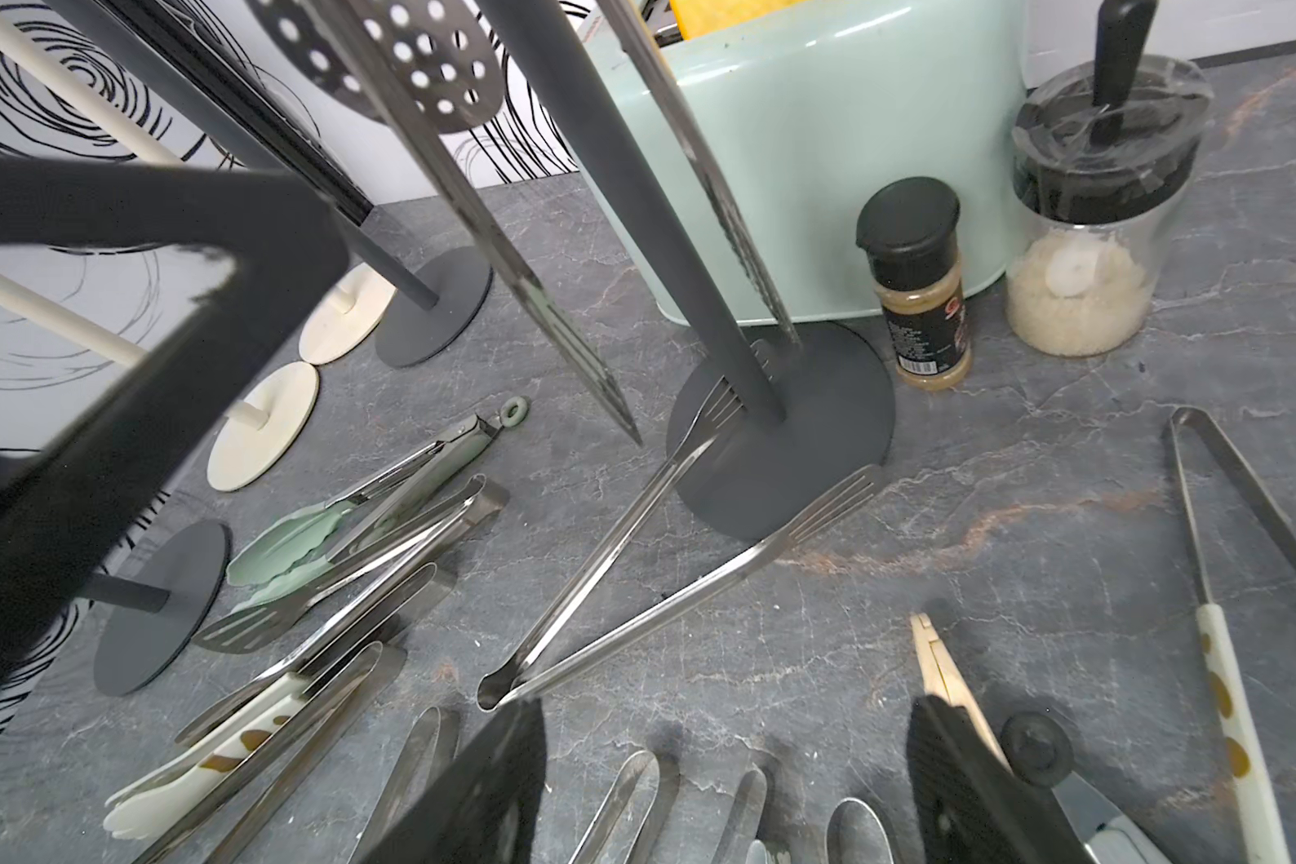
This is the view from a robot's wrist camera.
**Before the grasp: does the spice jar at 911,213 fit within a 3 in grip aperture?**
Yes.

